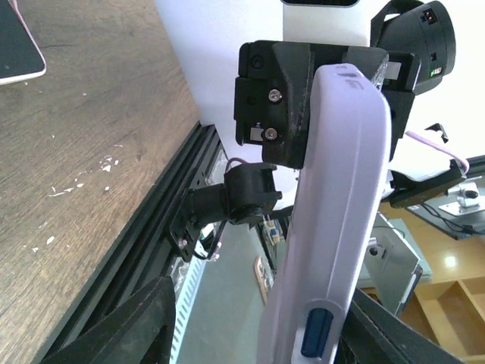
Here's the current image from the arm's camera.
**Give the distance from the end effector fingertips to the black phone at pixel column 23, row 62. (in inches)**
about 11.1 in

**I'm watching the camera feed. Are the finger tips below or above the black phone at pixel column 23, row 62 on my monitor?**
below

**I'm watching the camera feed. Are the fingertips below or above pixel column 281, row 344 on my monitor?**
above

